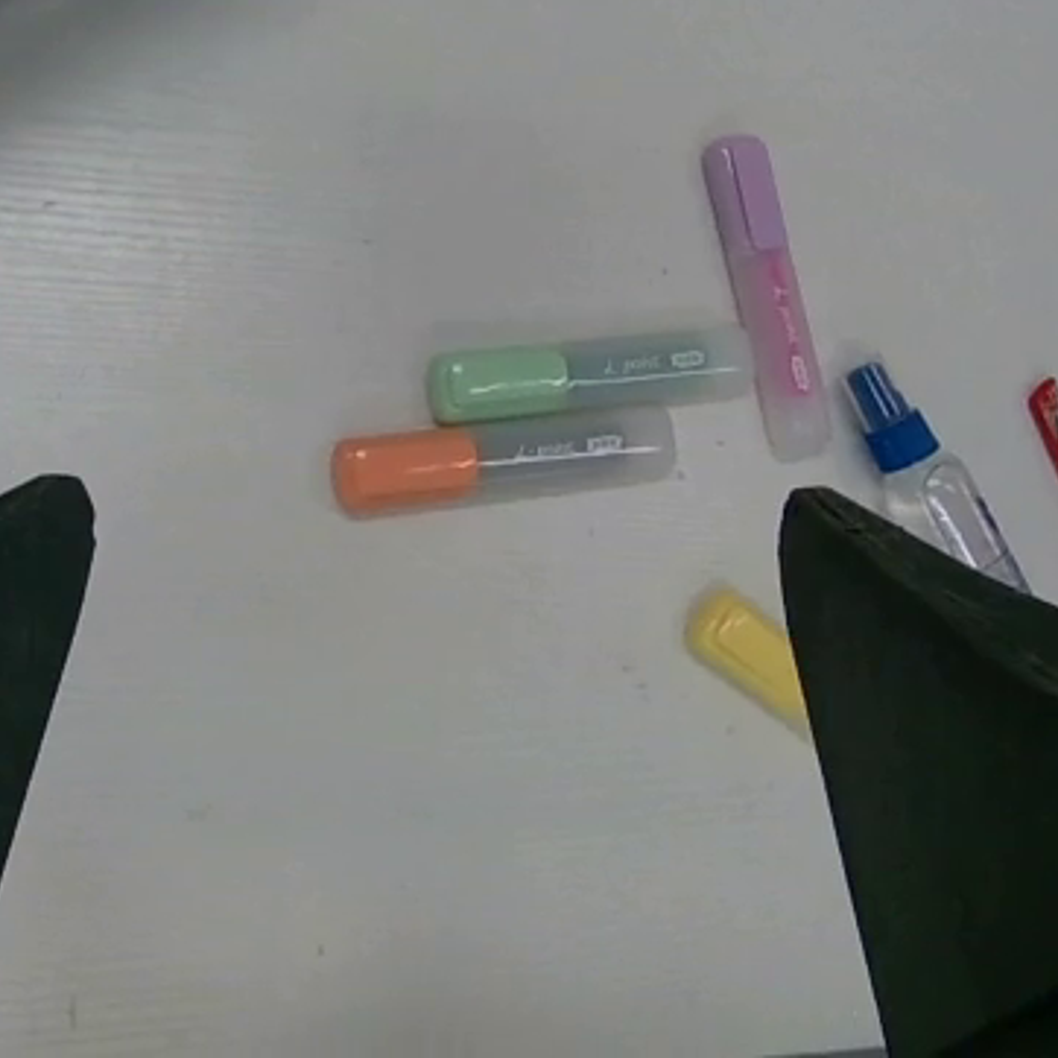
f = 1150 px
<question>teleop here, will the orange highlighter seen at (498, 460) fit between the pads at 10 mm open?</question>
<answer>no</answer>
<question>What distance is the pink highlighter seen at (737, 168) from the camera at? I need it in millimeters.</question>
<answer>414 mm</answer>
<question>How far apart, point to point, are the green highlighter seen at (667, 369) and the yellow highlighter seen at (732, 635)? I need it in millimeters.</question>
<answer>93 mm</answer>
